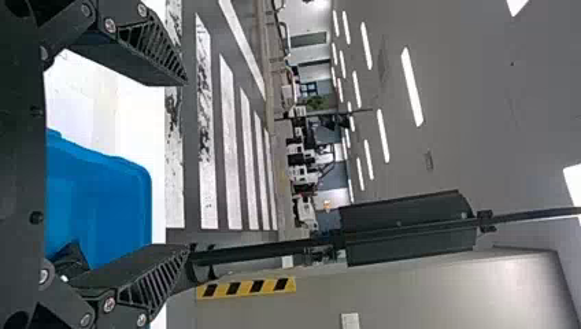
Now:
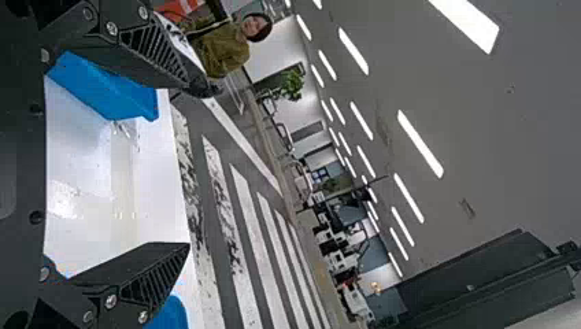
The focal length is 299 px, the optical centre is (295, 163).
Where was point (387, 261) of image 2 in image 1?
[344, 185]
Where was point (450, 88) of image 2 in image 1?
[462, 40]
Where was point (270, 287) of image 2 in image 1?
[232, 180]
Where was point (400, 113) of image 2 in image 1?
[406, 51]
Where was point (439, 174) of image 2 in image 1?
[418, 123]
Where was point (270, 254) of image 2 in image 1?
[239, 150]
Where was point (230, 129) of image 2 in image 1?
[228, 15]
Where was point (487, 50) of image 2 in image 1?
[513, 12]
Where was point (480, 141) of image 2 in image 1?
[466, 104]
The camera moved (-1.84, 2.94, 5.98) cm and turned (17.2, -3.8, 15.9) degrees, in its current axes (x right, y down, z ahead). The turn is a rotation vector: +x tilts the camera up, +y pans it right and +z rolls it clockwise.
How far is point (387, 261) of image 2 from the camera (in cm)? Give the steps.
Same point in image 1: (344, 185)
Lens distortion: small
Corrected for the turn = (344, 185) rotated by (-17.2, 3.8, -15.9) degrees = (386, 261)
Shift in x = 386 - 387 = -1 px, too small to triangulate
Depth by eye: about 1016.1 cm
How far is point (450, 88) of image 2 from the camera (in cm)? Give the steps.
Same point in image 1: (462, 40)
Lens distortion: small
Corrected for the turn = (462, 40) rotated by (-17.2, 3.8, -15.9) degrees = (445, 92)
Shift in x = 445 - 450 = -5 px, too small to triangulate
Depth by eye: about 322.9 cm
